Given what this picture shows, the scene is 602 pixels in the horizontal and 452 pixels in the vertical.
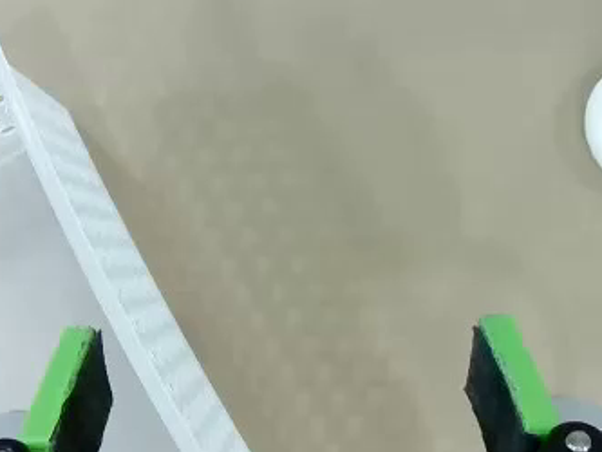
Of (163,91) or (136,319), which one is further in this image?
(163,91)

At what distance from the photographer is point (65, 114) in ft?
0.842

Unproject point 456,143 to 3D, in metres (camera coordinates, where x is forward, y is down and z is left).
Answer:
(0.247, -0.031, -0.060)

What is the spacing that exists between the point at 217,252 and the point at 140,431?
8.2cm

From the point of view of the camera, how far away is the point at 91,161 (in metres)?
0.257

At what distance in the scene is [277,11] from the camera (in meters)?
0.253

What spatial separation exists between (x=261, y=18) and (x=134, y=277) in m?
0.113

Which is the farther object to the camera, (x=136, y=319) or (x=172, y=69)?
(x=172, y=69)

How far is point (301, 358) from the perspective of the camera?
0.823 ft

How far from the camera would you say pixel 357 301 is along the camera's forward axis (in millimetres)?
249

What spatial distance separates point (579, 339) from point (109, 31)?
230 millimetres

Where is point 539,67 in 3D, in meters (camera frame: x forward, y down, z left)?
(0.244, -0.061, -0.096)

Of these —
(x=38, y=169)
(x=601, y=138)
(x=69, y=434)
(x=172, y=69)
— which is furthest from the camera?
(x=172, y=69)

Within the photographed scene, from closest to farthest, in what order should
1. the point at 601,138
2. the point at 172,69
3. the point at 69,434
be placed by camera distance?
1. the point at 69,434
2. the point at 601,138
3. the point at 172,69

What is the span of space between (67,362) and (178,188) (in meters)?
0.140

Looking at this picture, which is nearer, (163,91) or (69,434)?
(69,434)

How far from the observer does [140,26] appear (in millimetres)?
258

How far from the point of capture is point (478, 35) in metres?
0.246

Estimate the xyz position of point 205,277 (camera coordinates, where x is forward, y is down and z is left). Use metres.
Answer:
(0.254, 0.020, 0.037)

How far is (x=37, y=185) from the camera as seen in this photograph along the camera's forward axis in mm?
261

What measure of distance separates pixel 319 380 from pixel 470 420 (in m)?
0.062

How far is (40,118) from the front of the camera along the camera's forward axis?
0.676ft

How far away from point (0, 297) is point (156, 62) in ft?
0.397
